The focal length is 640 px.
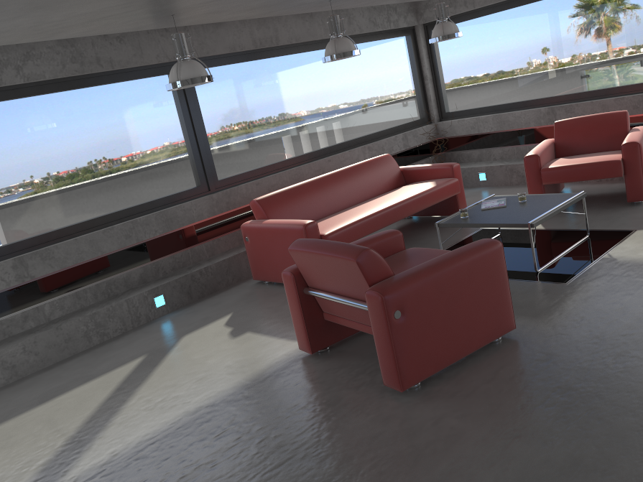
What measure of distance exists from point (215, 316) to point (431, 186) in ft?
9.43

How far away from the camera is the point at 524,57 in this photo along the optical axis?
28.7 ft

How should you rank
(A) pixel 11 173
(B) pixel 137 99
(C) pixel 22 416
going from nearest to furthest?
(C) pixel 22 416
(A) pixel 11 173
(B) pixel 137 99

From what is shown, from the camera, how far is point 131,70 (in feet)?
21.4

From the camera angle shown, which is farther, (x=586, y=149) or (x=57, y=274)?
(x=586, y=149)

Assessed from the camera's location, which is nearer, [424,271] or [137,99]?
[424,271]

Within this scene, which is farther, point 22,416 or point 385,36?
point 385,36

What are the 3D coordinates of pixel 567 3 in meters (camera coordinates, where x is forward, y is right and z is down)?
(8.12, 3.14, -3.04)

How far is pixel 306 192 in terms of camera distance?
23.0 ft

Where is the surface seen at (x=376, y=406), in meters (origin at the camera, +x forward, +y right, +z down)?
(3.72, 0.32, 0.96)

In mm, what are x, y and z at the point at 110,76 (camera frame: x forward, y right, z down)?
(6391, -2127, -1662)

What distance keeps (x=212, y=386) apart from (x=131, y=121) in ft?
11.0

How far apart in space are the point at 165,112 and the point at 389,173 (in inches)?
109

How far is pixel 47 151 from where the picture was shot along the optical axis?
19.8 ft

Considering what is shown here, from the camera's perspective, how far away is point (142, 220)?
21.5 feet

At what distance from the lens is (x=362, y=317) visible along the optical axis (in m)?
4.11

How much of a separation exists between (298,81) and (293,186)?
1857 mm

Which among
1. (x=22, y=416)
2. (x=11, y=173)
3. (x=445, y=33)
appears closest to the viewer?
(x=22, y=416)

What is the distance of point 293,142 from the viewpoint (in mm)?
8122

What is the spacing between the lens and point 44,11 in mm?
3865

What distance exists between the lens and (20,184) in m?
5.88

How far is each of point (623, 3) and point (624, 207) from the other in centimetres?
278

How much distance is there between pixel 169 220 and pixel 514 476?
189 inches
